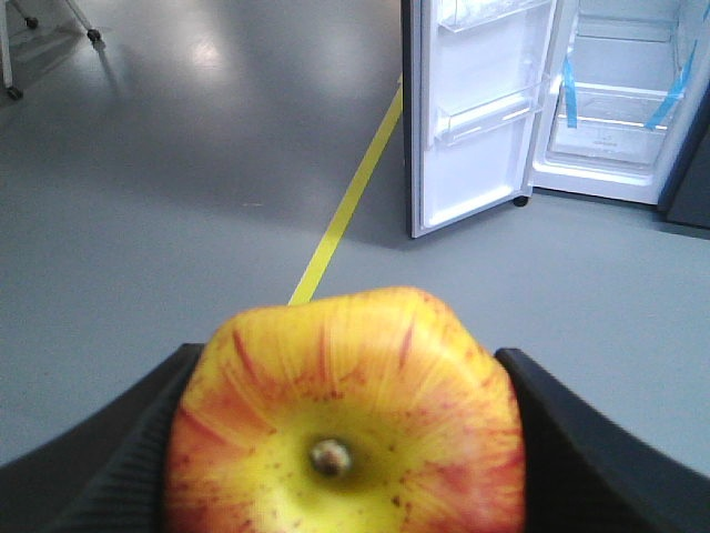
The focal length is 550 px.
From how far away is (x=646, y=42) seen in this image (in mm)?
1631

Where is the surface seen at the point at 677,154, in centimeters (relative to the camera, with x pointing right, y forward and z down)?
(85.5, 145.7, -24.6)

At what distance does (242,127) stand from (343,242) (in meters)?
0.76

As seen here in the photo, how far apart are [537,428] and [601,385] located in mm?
1322

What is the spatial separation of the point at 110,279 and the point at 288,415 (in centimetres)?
170.6

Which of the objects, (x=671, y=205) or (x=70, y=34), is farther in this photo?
(x=70, y=34)

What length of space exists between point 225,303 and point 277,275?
0.17 metres

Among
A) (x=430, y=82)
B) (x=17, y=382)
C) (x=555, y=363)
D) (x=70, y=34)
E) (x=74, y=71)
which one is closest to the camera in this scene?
(x=430, y=82)

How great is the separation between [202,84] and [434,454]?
2.46 meters

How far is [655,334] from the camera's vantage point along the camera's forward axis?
52.73 inches

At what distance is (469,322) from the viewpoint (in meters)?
1.41

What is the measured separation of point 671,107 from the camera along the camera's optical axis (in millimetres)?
1410

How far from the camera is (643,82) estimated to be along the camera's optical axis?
1702 mm

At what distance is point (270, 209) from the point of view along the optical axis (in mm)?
1773

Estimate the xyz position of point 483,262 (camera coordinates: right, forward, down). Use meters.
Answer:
(0.365, 1.540, 0.041)

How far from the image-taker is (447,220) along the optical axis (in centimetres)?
154.6

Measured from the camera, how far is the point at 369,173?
6.049 ft

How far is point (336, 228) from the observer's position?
5.520 feet

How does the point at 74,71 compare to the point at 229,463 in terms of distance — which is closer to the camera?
the point at 229,463

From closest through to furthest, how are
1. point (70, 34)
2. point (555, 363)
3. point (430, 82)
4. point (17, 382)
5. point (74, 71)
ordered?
point (430, 82)
point (555, 363)
point (17, 382)
point (74, 71)
point (70, 34)

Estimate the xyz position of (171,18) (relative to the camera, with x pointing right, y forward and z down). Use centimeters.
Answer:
(-92.3, 280.3, -116.7)

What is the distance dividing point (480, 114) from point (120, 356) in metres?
1.10

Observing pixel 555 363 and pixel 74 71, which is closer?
pixel 555 363
